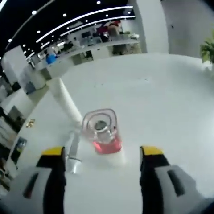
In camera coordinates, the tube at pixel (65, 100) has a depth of 8.7 in.
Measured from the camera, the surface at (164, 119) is 9.9 in away.
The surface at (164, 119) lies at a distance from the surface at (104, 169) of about 9.0 in.
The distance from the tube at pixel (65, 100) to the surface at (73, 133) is 4.2 in.
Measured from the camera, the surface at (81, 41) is 171.1 in away.
